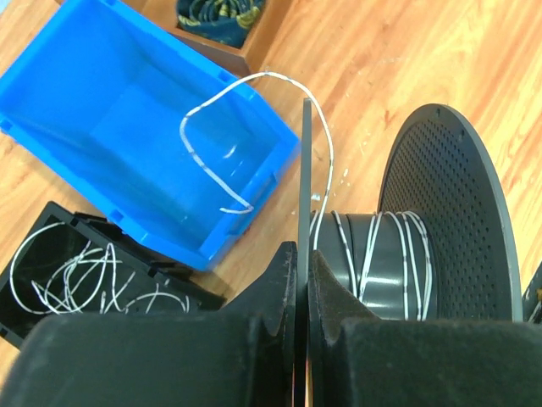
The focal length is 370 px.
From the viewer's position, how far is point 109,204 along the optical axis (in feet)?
1.00

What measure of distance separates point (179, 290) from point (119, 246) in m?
0.07

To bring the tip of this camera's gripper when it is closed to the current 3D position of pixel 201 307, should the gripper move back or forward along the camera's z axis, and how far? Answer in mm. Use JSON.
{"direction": "forward", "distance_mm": 195}

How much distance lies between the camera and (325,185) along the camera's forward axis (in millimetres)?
388

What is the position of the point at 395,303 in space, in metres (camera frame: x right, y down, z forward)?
(0.056, 0.044, 0.158)

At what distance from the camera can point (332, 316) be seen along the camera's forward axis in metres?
0.08

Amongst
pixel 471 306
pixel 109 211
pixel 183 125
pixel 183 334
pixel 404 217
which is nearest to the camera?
pixel 183 334

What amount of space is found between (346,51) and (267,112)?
0.17 metres

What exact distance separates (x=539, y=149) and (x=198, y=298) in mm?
372

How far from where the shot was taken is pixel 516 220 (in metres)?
0.35

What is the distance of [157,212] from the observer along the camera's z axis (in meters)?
0.38

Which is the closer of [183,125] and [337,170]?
[337,170]

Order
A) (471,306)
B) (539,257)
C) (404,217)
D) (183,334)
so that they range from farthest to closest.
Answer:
(539,257), (404,217), (471,306), (183,334)

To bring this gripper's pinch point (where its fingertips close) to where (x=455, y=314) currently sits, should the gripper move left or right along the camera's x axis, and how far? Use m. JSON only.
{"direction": "right", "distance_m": 0.059}

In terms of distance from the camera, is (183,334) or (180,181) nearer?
(183,334)

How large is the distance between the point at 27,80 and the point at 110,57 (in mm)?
85

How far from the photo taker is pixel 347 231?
0.585 feet

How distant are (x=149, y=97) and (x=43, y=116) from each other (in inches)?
4.30

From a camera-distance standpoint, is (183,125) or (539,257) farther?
(183,125)

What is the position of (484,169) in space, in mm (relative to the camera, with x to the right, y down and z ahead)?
(76, -12, 123)

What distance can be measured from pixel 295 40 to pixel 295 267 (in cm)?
37.5

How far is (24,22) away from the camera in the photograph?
49.8cm

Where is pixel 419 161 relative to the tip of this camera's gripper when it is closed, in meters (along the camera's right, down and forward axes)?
(0.065, -0.042, 0.038)

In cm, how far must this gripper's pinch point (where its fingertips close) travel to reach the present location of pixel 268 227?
24.3

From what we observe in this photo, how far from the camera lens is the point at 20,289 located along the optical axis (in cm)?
35.7

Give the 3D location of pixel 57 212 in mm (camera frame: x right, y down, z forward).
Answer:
(-193, 8, 349)

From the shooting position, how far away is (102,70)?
1.341 ft
